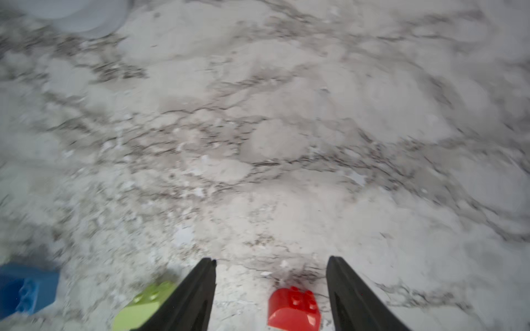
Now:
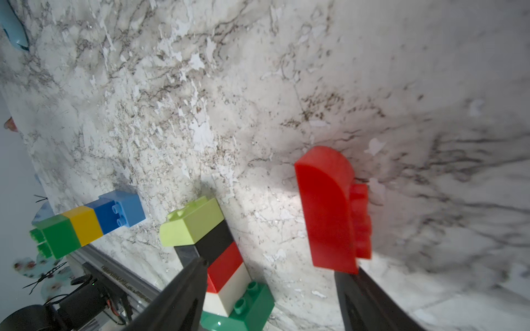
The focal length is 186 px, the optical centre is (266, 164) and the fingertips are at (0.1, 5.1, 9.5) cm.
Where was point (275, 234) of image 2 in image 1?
[220, 313]
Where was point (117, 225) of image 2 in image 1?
[14, 311]
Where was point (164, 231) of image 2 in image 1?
[122, 316]
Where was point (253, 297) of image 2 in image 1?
out of view
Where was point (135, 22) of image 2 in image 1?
[156, 148]
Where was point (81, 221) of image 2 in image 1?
out of view
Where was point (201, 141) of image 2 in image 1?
[180, 238]
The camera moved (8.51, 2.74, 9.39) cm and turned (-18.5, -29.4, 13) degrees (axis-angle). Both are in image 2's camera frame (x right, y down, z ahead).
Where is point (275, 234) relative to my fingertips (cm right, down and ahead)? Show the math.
Match in image 1: (220, 313)
Lens distortion: small
Without the rotation = (220, 313) rotated by (18.5, 29.4, -13) degrees = (342, 232)
Parallax in x = 342 - 275 = 67 px
Pixels from centre = 342 - 266 = 76 px
Depth = (focal length · move right - pixels from centre · move ahead) / parallax = (186 · 8.51 - 76 · 9.39) / 67 = (1582.86 - 713.64) / 67 = 869.22 / 67 = 13.0 cm
Right of the camera ≈ 0.6 cm
Down from the camera ≈ 4.6 cm
Offset = (right, down, depth) - fingertips = (0.6, 4.6, 13.0) - (0.1, 5.1, 9.5) = (0.5, -0.5, 3.5) cm
Would closing now pinch that exact spot? no
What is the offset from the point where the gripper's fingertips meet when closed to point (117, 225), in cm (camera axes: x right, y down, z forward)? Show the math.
Match in image 1: (14, 311)
Lens distortion: small
Without the rotation = (14, 311) rotated by (18.5, 29.4, -13) degrees = (214, 224)
Parallax in x = 214 - 117 = 97 px
Pixels from centre = 214 - 266 = -52 px
Depth = (focal length · move right - pixels from centre · move ahead) / parallax = (186 · 8.51 - (-52) · 9.39) / 97 = (1582.86 - (-488.28)) / 97 = 2071.14 / 97 = 21.4 cm
Right of the camera ≈ -17.2 cm
Down from the camera ≈ 6.5 cm
Offset = (right, down, depth) - fingertips = (-17.2, 6.5, 21.4) - (0.1, 5.1, 9.5) = (-17.3, 1.4, 11.9) cm
Would closing now pinch that exact spot? no
